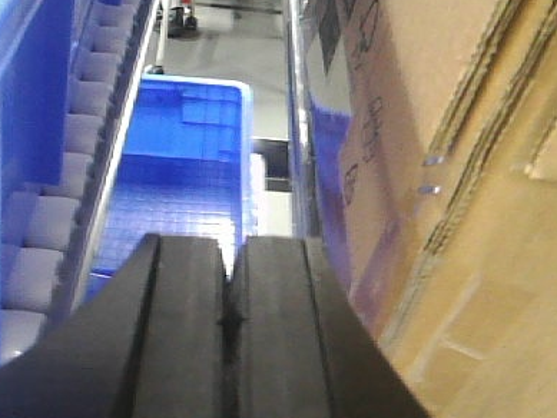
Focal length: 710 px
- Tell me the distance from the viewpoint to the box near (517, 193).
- 19.7 centimeters
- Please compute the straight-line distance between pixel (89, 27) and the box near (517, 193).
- 33.1 centimeters
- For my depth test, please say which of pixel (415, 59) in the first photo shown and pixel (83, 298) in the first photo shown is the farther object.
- pixel (83, 298) in the first photo shown
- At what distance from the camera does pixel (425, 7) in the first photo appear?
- 23.5 centimeters
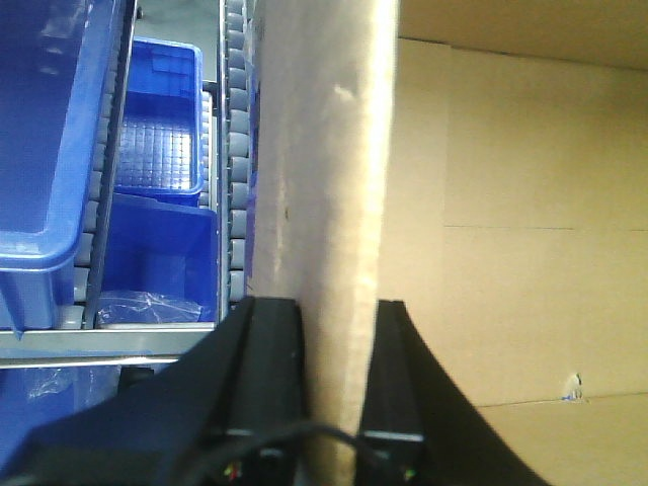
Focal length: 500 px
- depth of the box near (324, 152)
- 9.5 centimeters
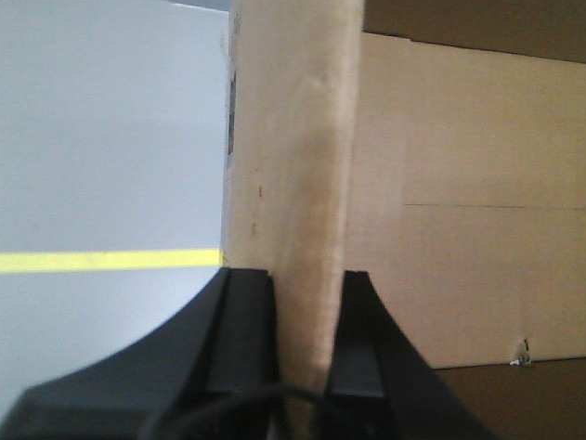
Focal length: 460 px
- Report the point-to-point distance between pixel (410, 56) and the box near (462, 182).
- 10.8 centimeters
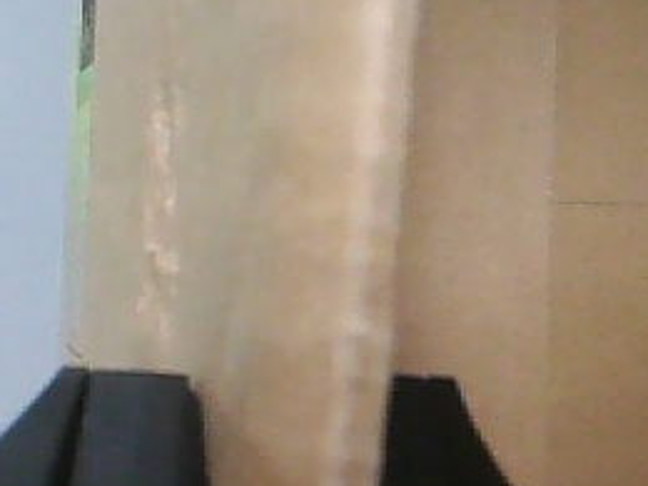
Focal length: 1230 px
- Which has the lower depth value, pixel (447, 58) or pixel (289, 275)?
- pixel (289, 275)
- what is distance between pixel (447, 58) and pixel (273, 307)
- 26.6 centimeters
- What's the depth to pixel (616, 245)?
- 36.5 centimeters
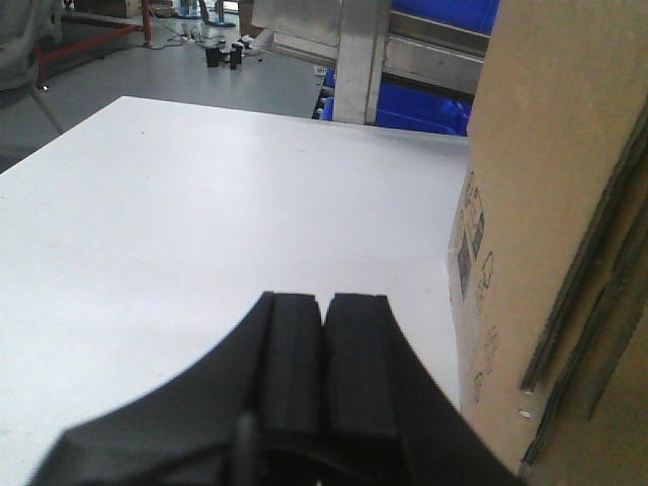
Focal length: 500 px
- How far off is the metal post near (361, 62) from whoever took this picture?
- 70.8 centimeters
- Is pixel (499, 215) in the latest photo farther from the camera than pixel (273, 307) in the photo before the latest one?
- yes
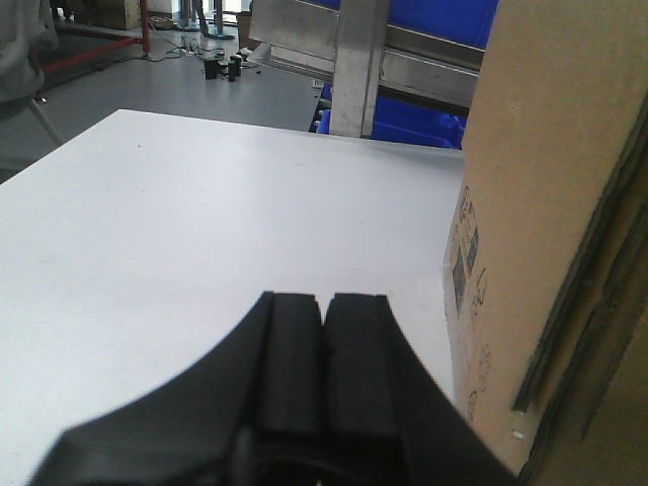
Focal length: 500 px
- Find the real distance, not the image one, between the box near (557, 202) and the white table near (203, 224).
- 37.1 centimeters
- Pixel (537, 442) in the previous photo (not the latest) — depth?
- 16.8 centimeters
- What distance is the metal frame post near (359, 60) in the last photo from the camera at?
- 70.1 centimeters
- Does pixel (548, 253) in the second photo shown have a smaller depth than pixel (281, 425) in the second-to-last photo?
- no
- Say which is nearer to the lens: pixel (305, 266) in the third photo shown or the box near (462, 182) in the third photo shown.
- pixel (305, 266) in the third photo shown
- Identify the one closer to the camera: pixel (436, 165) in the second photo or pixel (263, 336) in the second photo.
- pixel (263, 336) in the second photo
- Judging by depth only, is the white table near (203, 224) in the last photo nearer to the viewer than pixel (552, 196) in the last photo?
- no
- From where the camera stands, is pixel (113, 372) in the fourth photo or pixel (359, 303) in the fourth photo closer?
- pixel (359, 303) in the fourth photo
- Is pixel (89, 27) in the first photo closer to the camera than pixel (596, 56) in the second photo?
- no
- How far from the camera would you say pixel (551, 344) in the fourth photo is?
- 36.0 centimeters
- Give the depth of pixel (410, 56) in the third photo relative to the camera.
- 35.2 centimeters
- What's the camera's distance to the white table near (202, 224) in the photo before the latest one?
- 46.5 centimeters
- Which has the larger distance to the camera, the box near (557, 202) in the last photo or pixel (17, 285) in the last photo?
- pixel (17, 285) in the last photo
